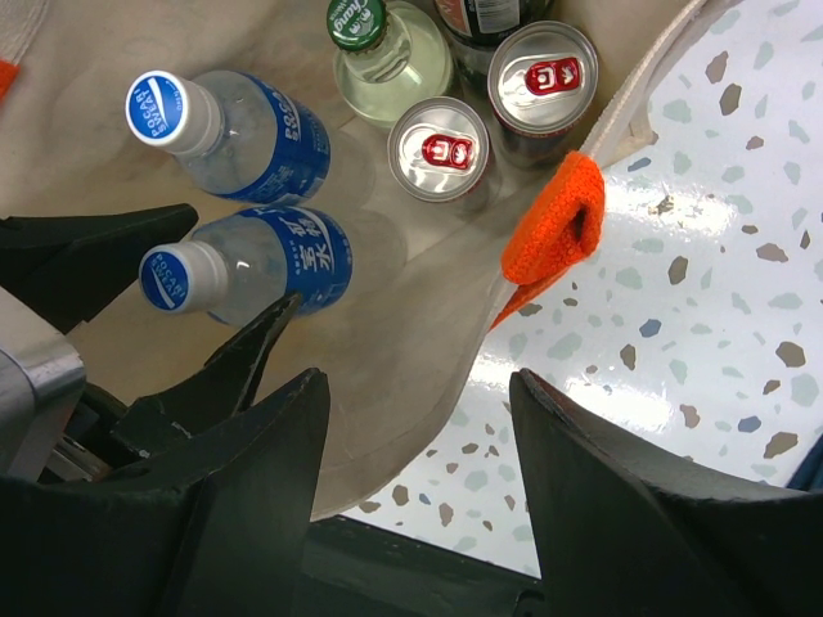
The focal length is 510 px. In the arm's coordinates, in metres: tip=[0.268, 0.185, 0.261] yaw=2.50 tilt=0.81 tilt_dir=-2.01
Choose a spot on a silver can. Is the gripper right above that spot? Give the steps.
Silver can: at (544, 67)
Spot straight below the gripper: (487, 313)
Gap right in the image ≈ 0.038 m
Gap up in the image ≈ 0.128 m
Image right, in the arm's axes = (cos(yaw), sin(yaw)) = (cos(2.50), sin(2.50)) = (-0.801, 0.598)
Image up, in the arm's axes = (-sin(yaw), cos(yaw)) = (-0.598, -0.801)
Move = gap right · image right + gap up · image up = 0.038 · (-0.801, 0.598) + 0.128 · (-0.598, -0.801) = (-0.107, -0.080) m
Target = tip + move = (0.268, 0.185) + (-0.107, -0.080) = (0.161, 0.105) m
Length of the move = √((-0.107)² + (-0.080)²) = 0.134 m
Lined up (within 0.02 m)? 0.134 ≥ 0.02, so no
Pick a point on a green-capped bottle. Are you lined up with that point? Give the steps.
Green-capped bottle: at (392, 61)
Spot straight below the gripper: (487, 313)
Gap right in the image ≈ -0.034 m
Gap up in the image ≈ 0.132 m
Image right, in the arm's axes = (cos(yaw), sin(yaw)) = (cos(2.50), sin(2.50)) = (-0.801, 0.598)
Image up, in the arm's axes = (-sin(yaw), cos(yaw)) = (-0.598, -0.801)
Move = gap right · image right + gap up · image up = -0.034 · (-0.801, 0.598) + 0.132 · (-0.598, -0.801) = (-0.052, -0.126) m
Target = tip + move = (0.268, 0.185) + (-0.052, -0.126) = (0.216, 0.059) m
Length of the move = √((-0.052)² + (-0.126)²) = 0.136 m
Lined up (within 0.02 m)? 0.136 ≥ 0.02, so no
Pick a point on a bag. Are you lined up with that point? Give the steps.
Bag: at (266, 37)
Spot straight below the gripper: (487, 313)
Gap right in the image ≈ -0.108 m
Gap up in the image ≈ 0.158 m
Image right, in the arm's axes = (cos(yaw), sin(yaw)) = (cos(2.50), sin(2.50)) = (-0.801, 0.598)
Image up, in the arm's axes = (-sin(yaw), cos(yaw)) = (-0.598, -0.801)
Move = gap right · image right + gap up · image up = -0.108 · (-0.801, 0.598) + 0.158 · (-0.598, -0.801) = (-0.008, -0.191) m
Target = tip + move = (0.268, 0.185) + (-0.008, -0.191) = (0.260, -0.006) m
Length of the move = √((-0.008)² + (-0.191)²) = 0.191 m
Lined up (within 0.02 m)? 0.191 ≥ 0.02, so no
